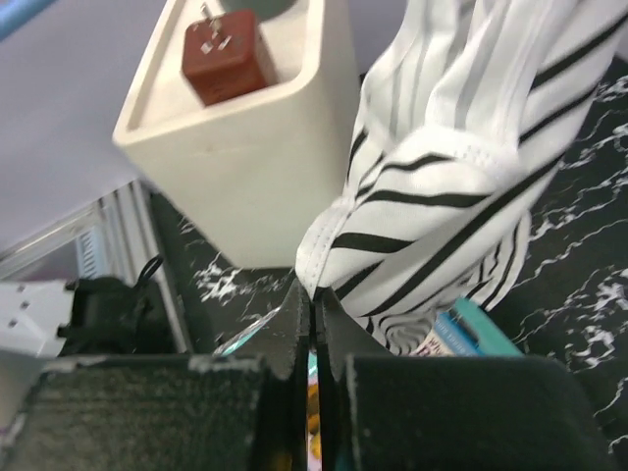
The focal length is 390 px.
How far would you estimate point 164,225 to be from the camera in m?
0.612

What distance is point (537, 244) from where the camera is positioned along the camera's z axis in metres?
0.458

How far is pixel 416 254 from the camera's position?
0.142 metres

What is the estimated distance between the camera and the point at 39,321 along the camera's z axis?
0.353m

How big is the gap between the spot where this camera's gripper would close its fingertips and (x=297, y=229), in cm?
28.2

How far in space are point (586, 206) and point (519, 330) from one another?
184 millimetres

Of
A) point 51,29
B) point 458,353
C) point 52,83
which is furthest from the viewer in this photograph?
point 52,83

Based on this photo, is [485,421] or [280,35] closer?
[485,421]

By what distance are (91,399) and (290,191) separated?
34.1 centimetres

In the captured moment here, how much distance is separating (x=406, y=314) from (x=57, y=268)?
642 mm

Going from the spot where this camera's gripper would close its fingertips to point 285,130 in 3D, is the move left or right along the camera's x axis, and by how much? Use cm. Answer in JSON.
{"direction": "left", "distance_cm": 2.4}

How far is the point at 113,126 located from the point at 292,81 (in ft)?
1.419

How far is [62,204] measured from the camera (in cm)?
64.5

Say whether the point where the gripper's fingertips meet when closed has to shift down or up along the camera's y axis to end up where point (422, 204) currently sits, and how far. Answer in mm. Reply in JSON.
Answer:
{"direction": "up", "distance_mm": 31}

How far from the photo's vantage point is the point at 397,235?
0.418 feet

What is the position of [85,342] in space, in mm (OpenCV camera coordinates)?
(-223, 99, 366)

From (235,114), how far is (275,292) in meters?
0.274

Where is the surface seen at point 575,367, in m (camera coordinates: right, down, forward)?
(0.263, 0.130, 0.388)

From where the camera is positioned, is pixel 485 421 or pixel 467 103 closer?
pixel 485 421

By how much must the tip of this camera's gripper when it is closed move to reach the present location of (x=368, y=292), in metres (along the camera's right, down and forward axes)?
(0.022, 0.001, 0.002)

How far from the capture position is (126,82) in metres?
0.541

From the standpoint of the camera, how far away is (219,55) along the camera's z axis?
27.1cm

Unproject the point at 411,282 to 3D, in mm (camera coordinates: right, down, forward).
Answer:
(37, 17, 151)

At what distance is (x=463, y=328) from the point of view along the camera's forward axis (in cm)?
42.7

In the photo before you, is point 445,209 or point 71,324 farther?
point 71,324

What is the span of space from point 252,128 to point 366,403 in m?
0.287

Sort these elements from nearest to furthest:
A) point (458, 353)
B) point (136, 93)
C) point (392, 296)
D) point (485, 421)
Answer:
1. point (485, 421)
2. point (392, 296)
3. point (136, 93)
4. point (458, 353)
